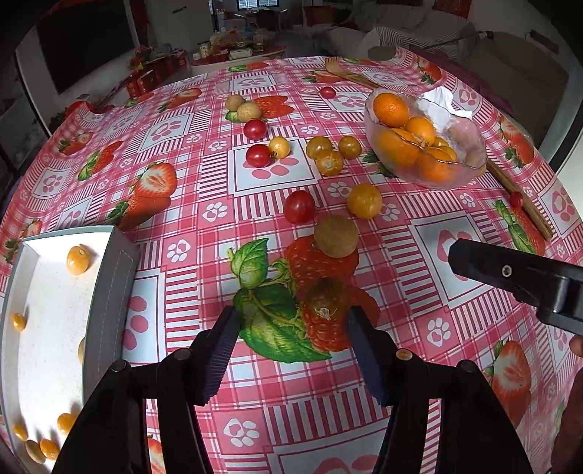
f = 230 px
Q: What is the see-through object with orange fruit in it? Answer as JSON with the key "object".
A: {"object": "bowl"}
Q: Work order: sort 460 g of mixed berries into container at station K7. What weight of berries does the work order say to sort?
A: 460 g
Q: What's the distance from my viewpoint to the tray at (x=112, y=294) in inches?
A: 4.4 in
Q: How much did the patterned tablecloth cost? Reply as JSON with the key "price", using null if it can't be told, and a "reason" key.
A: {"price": null, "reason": "The photo doesn't show what the tablecloth cost."}
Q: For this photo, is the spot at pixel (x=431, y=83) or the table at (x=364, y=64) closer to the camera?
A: The spot at pixel (x=431, y=83)
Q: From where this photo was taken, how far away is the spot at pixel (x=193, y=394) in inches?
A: 2.3 in
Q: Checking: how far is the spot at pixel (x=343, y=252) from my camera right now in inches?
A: 5.2 in
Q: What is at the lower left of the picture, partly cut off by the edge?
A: A white container with a dark grey side
